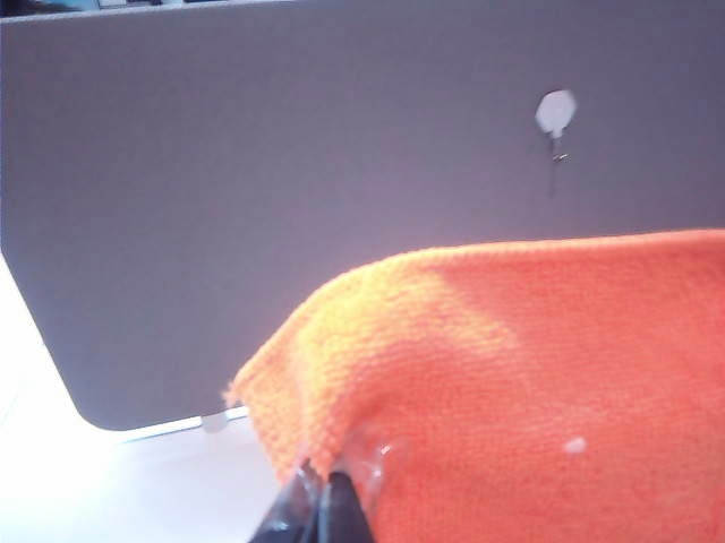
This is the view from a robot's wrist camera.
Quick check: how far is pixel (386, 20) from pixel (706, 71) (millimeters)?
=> 270 mm
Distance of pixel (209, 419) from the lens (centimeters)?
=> 46.4 cm
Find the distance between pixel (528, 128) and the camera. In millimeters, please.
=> 400 mm
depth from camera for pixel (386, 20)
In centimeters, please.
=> 34.0 cm
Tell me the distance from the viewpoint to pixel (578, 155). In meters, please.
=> 0.422 m
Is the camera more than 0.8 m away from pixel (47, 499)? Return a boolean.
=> false
